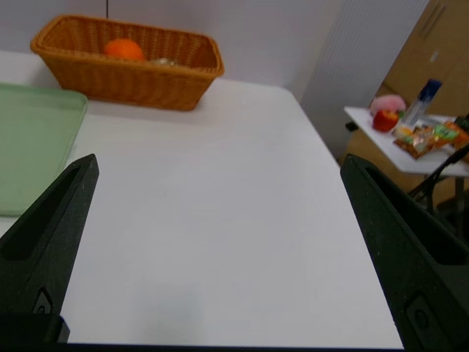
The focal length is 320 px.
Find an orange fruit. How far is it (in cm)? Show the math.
Location: (120, 48)
Edges: (106, 44), (142, 52)
Span in the image = sqrt((142 - 106)**2 + (52 - 44)**2) = 37 px
Real span ~ 5.8 cm
Depth = focal length * real span / span in the image = 320 * 5.8 / 37 = 50.2 cm
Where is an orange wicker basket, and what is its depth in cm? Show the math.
Location: (146, 83)
Edges: (30, 48), (215, 77)
Span in the image = sqrt((215 - 30)**2 + (77 - 48)**2) = 187 px
Real span ~ 26.6 cm
Depth = focal length * real span / span in the image = 320 * 26.6 / 187 = 45.5 cm
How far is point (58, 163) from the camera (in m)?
0.393
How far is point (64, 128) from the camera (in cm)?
45.4
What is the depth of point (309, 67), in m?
0.701
